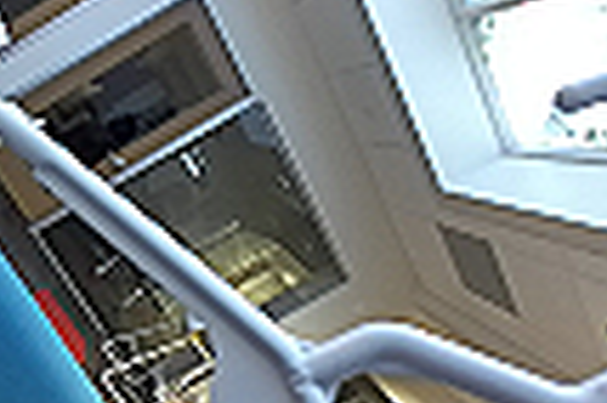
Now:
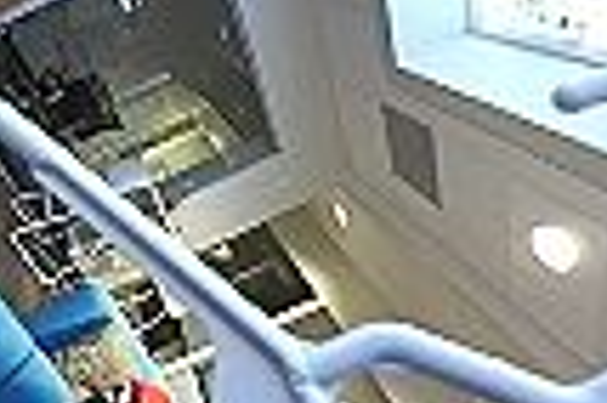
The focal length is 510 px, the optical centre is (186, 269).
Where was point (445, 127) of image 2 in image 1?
[500, 238]
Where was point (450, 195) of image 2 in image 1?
[524, 302]
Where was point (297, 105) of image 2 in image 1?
[357, 234]
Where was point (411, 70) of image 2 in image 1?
[458, 193]
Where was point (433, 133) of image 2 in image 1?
[492, 245]
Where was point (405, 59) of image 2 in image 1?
[449, 183]
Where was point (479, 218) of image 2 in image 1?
[559, 321]
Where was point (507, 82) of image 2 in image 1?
[550, 192]
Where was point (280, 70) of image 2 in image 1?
[336, 207]
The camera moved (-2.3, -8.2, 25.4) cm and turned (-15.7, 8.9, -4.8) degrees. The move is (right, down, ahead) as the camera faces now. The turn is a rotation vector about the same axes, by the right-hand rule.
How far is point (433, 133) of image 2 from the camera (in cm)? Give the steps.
Same point in image 1: (492, 245)
Lens distortion: small
Corrected for the turn = (492, 245) rotated by (15.7, -8.9, 4.8) degrees = (409, 129)
Parallax in x = 409 - 433 = -24 px
Pixels from centre = 409 - 186 = 223 px
Depth = (focal length × move right - pixels from centre × move ahead) / parallax = (510 × (-2.3) - 223 × 25.4) / (-24) = (-1173 - 5664.2) / (-24) = -6837.2 / (-24) = 284.9 cm
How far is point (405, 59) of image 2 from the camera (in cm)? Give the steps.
Same point in image 1: (449, 183)
Lens distortion: small
Corrected for the turn = (449, 183) rotated by (15.7, -8.9, 4.8) degrees = (384, 60)
Parallax in x = 384 - 405 = -21 px
Pixels from centre = 384 - 186 = 198 px
Depth = (focal length × move right - pixels from centre × move ahead) / parallax = (510 × (-2.3) - 198 × 25.4) / (-21) = (-1173 - 5029.2) / (-21) = -6202.2 / (-21) = 295.3 cm
